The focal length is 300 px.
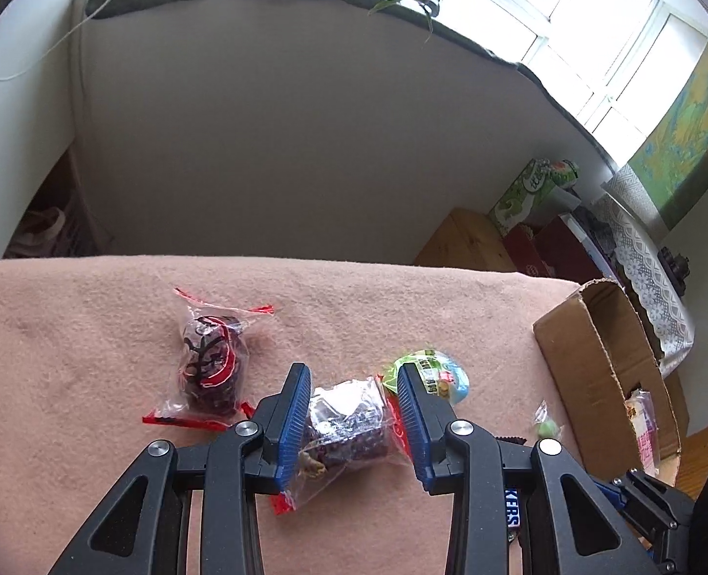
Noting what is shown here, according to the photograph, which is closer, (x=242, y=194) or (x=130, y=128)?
(x=130, y=128)

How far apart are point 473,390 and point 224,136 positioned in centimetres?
57.0

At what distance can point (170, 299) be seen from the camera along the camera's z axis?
0.149 m

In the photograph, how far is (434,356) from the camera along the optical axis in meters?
0.177

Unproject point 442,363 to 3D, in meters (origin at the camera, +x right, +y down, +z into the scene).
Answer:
(0.054, 0.045, 0.172)

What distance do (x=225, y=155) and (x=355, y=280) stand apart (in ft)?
1.580

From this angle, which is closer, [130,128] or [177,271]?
[177,271]

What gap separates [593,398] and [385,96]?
57.2 cm

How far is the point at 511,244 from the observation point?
77.4cm

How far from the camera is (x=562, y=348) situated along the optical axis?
0.689 feet

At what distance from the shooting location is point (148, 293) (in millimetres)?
146

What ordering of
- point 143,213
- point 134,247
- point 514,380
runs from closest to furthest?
point 514,380, point 143,213, point 134,247

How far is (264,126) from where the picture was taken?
0.493 meters

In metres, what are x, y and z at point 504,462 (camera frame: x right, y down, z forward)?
(0.042, 0.048, 0.066)

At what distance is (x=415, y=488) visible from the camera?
138 mm

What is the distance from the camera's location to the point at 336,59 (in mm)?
410

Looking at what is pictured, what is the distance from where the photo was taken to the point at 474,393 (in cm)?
18.6

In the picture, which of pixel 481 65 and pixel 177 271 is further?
pixel 481 65

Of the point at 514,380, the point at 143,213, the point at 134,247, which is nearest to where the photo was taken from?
the point at 514,380

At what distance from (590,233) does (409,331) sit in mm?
967

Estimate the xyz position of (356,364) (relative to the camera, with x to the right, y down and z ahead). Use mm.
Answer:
(2, 45, 170)

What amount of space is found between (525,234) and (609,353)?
530 mm

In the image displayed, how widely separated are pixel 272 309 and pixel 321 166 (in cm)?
51.5
